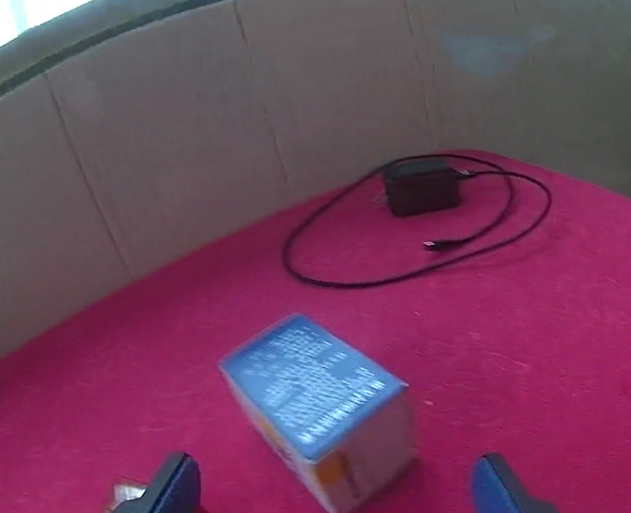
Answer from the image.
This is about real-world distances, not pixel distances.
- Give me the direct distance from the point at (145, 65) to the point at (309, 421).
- Roughly 379 millimeters
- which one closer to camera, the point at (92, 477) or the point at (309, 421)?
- The point at (309, 421)
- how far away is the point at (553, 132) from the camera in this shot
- Roughly 632 millimeters
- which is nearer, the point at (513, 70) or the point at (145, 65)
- The point at (145, 65)
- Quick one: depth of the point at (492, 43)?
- Roughly 524 millimeters
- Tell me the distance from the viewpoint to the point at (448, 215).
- Roughly 388 millimeters
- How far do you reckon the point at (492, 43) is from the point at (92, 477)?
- Roughly 664 millimeters
